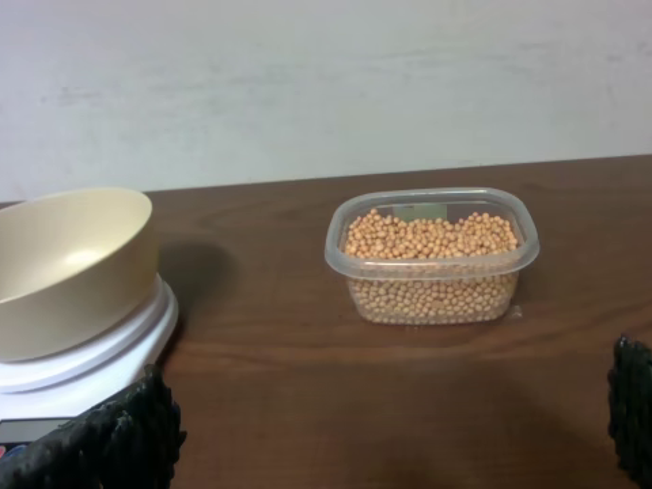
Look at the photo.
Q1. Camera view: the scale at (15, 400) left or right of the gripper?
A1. Left

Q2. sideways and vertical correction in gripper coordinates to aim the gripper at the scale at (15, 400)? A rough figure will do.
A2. Left: 24 cm, down: 15 cm

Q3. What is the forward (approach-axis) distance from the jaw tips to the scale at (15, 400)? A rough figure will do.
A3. 15 cm

